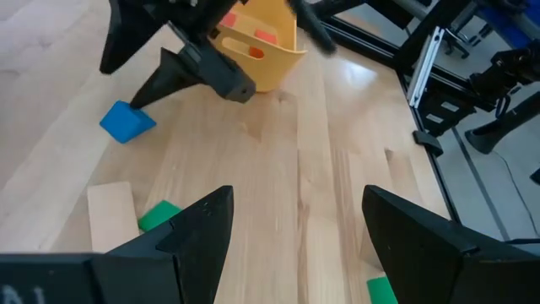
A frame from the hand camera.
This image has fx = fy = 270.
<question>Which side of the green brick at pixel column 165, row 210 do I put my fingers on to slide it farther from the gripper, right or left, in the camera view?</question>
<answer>right</answer>
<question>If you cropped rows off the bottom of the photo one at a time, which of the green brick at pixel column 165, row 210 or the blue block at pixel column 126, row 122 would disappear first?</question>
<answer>the green brick</answer>
